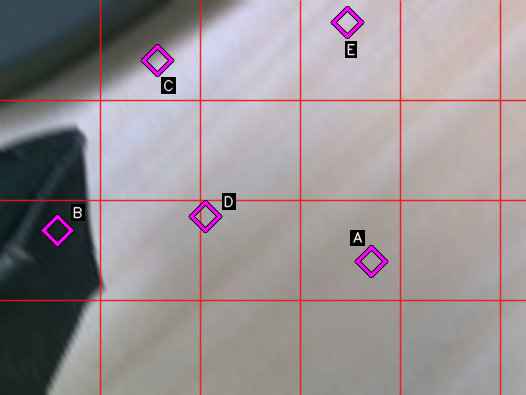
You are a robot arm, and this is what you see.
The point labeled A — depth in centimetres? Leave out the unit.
17.1
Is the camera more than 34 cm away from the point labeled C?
No.
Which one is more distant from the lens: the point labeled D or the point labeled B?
point labeled D
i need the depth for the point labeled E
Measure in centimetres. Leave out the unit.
17.2
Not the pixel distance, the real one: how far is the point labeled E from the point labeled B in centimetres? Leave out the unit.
10.3
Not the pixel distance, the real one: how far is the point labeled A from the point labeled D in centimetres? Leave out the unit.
3.9
